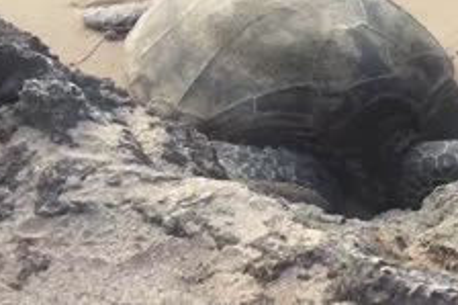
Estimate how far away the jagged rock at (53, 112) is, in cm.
268.0
